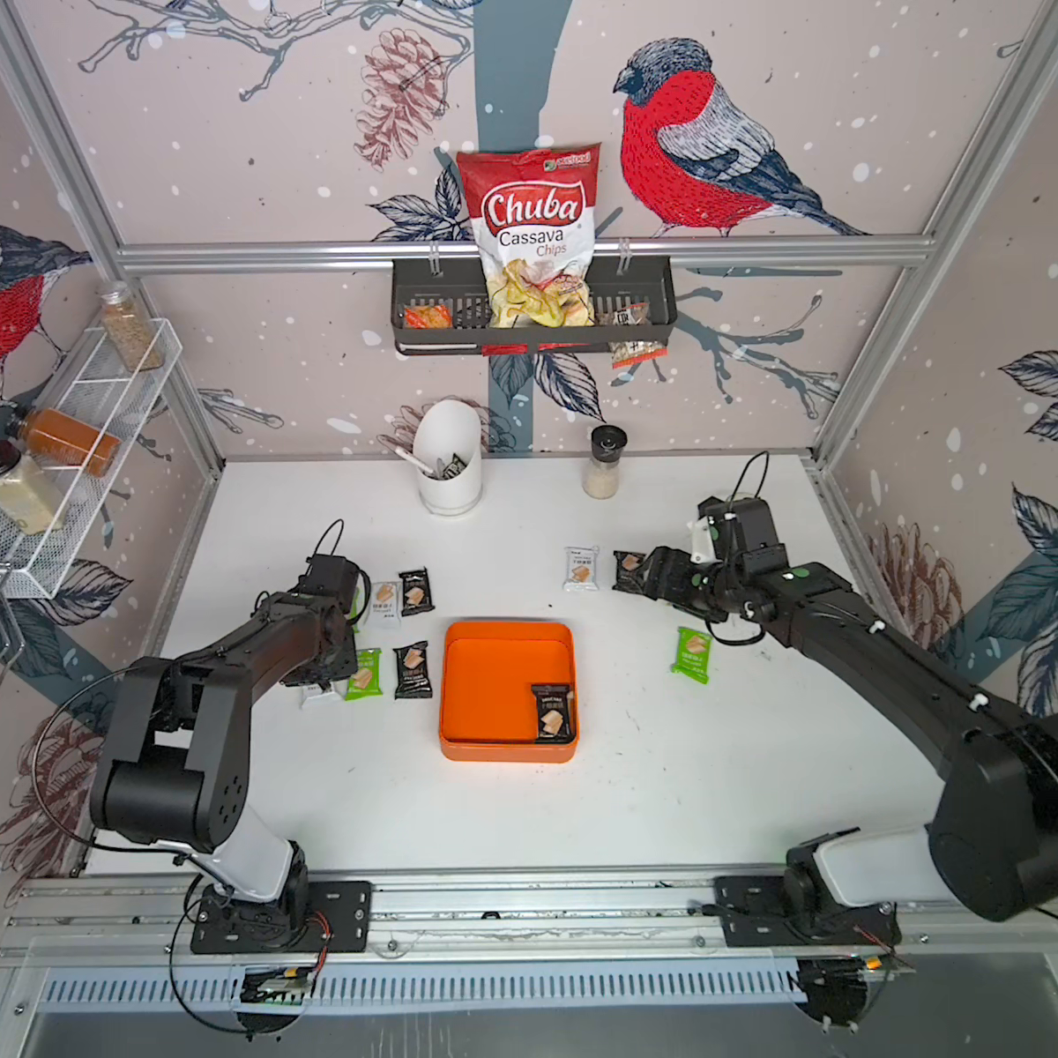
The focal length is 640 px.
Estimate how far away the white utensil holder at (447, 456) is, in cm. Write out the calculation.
Edge pixels: (447, 399), (447, 514)
Real size ≈ 19.6 cm
Size in pixels = 514 - 399 = 115 px
Distance from the camera = focal length × real size / size in pixels = 640 × 19.6 / 115 = 109.1 cm
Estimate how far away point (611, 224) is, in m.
0.956
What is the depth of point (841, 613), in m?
0.573
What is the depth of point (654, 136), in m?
0.860
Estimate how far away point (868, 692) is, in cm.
61.1
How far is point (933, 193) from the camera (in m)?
0.909
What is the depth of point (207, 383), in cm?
114.7
